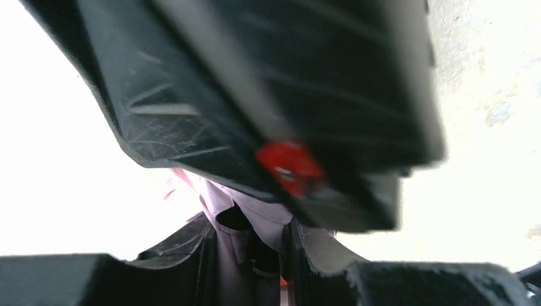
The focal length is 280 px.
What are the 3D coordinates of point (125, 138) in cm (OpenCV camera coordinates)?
(-4.9, -0.5, 9.1)

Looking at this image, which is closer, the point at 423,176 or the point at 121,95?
the point at 121,95

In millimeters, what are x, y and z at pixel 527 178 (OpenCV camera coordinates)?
(148, 14, 159)

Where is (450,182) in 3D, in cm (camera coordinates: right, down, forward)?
(10.3, 1.7, 15.9)

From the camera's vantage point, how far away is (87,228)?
0.166 metres

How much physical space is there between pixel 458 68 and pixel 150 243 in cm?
20.1

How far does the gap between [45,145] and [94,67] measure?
0.399 feet

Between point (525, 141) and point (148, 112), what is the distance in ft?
0.629

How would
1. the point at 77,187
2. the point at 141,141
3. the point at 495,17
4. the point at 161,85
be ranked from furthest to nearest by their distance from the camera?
the point at 77,187
the point at 495,17
the point at 141,141
the point at 161,85

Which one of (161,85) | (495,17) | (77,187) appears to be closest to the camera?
(161,85)

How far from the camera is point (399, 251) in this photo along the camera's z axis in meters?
0.172

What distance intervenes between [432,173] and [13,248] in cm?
25.8

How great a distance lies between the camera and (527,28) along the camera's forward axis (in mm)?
137

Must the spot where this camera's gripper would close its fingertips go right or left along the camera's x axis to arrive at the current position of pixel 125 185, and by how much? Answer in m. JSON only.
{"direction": "left", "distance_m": 0.078}

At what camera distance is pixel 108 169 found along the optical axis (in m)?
0.155

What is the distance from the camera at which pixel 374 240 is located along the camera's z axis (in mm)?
169

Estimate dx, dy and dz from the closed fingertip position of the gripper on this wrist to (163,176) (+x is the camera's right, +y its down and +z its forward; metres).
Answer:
(-0.055, -0.012, 0.007)

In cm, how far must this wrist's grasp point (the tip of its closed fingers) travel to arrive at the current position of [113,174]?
8.6

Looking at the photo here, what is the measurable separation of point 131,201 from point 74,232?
0.144ft

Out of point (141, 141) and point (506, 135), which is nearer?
point (141, 141)

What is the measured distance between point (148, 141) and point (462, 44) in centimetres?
15.4

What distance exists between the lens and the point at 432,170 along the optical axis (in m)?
0.157

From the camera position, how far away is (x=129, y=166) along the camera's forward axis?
0.155m

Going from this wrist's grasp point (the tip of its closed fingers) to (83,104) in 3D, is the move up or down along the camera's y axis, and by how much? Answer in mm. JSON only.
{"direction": "up", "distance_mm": 51}

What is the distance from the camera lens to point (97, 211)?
163mm

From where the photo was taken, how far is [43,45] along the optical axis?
0.138 meters
